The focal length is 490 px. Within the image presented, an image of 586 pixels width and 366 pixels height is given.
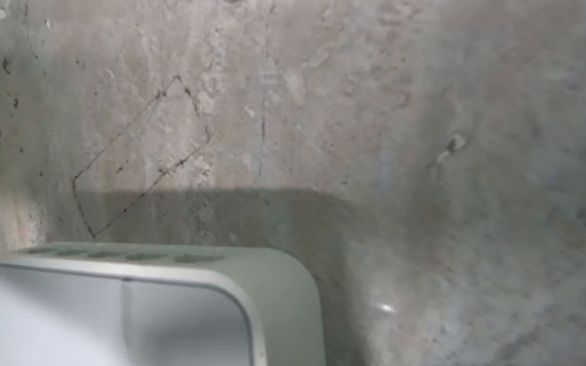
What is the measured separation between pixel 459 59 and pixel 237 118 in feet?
0.149

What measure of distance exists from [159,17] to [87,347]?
0.254 feet

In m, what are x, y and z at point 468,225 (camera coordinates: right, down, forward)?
(0.028, 0.007, 0.091)

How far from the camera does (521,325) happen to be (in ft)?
0.291

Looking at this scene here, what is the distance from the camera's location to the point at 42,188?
5.91 inches

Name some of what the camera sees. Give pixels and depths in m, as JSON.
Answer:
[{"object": "switch", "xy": [137, 348], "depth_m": 0.099}]

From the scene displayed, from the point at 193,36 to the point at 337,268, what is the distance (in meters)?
0.060

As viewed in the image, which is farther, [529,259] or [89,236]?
[89,236]

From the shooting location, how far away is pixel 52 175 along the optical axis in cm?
14.7

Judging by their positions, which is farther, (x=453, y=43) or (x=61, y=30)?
(x=61, y=30)

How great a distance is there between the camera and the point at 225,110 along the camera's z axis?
0.370ft

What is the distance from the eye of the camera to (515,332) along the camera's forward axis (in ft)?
0.293

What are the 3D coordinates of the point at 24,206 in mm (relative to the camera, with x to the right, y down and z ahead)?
(-93, 8, 157)

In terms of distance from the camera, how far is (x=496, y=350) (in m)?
0.091

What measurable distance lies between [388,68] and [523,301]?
0.042m

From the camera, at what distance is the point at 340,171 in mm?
101

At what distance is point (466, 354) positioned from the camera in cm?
9.3

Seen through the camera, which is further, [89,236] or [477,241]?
[89,236]
